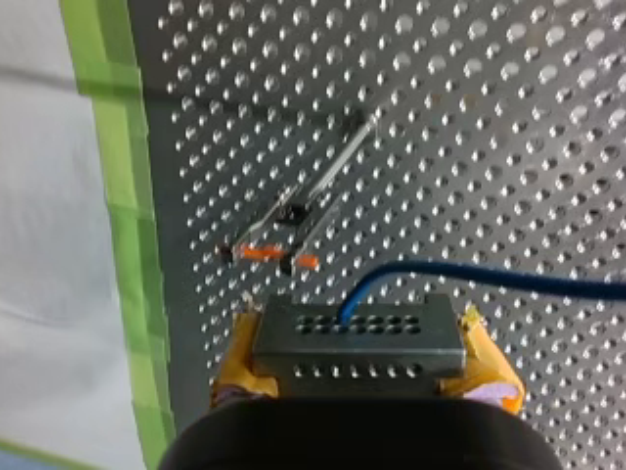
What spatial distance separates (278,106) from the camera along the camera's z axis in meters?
0.374

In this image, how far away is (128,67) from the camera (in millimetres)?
397

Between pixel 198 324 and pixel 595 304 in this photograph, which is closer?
pixel 595 304

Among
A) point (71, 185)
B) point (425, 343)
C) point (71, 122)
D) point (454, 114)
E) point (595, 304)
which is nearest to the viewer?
point (425, 343)

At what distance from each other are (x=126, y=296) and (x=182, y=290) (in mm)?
58

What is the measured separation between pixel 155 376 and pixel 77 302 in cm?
9.5

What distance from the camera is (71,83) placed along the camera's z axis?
41.9 cm

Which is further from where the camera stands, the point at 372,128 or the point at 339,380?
the point at 372,128

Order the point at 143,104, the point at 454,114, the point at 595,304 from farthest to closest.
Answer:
the point at 143,104 → the point at 595,304 → the point at 454,114

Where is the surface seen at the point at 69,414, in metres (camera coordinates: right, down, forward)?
(-0.251, 0.185, 0.624)

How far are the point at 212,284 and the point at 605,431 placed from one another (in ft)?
1.021

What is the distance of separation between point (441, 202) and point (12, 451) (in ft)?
2.009

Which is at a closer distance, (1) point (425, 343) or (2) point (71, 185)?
(1) point (425, 343)

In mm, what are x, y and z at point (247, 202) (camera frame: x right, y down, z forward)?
(-46, -23, 417)

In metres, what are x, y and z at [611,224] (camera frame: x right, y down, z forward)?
(0.176, -0.006, 0.338)

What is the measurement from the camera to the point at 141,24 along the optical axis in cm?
37.9

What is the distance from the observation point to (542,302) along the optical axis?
1.238 ft

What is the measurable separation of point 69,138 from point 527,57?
0.320 m

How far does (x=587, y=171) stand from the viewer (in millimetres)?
330

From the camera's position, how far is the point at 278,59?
360mm

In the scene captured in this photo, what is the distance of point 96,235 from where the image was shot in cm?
48.3

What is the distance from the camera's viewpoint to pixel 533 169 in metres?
0.339

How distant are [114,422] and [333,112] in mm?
413
